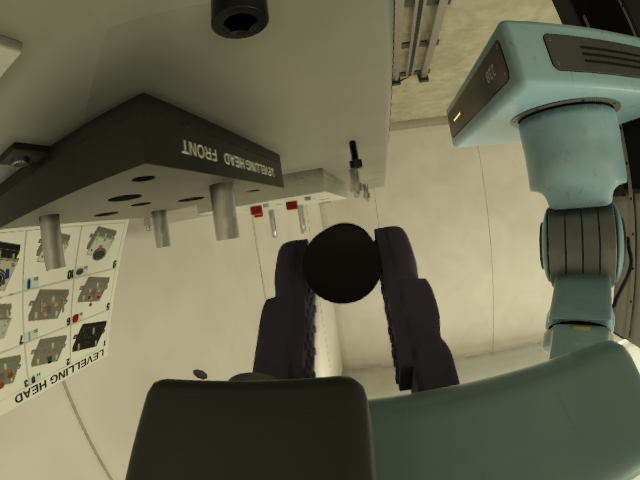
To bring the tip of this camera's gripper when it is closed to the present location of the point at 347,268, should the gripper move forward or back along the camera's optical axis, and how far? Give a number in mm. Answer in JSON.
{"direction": "back", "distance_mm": 24}

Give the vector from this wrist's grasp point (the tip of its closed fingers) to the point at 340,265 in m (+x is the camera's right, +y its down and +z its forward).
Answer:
(0.008, 0.002, -0.024)

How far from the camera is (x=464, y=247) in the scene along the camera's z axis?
10.150ft

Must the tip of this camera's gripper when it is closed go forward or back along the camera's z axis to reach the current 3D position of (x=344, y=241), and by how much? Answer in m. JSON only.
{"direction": "back", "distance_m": 0.025}

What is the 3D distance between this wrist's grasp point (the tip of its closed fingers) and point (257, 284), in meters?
1.499

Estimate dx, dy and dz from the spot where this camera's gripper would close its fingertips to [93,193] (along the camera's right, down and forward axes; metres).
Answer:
(-0.104, -0.027, 0.001)

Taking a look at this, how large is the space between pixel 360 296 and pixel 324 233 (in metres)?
0.022

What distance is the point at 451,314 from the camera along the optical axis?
125.40 inches

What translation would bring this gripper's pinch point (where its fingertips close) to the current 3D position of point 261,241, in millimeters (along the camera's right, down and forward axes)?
(-317, 3, 1574)

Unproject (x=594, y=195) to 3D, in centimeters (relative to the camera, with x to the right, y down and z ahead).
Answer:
(32.1, -5.2, 26.6)

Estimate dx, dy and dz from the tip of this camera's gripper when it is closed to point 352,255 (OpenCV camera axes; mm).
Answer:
(12, -1, -25)

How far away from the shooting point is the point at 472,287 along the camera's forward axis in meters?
3.112

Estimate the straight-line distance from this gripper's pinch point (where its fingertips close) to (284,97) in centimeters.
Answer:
7.1

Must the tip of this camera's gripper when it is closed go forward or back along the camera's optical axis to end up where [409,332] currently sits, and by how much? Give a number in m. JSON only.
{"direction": "back", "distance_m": 0.043}

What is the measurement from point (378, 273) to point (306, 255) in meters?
0.023

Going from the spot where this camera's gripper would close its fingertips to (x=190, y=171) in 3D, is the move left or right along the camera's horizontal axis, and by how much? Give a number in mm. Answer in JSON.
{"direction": "left", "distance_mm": 53}

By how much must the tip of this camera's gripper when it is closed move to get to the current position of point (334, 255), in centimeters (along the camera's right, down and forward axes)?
(0.7, -0.1, -2.4)

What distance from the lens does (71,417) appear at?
1.481 feet

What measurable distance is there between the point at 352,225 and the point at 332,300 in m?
0.028

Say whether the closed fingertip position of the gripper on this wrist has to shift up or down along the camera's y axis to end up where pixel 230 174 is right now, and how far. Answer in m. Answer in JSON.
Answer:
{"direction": "up", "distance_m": 0.040}
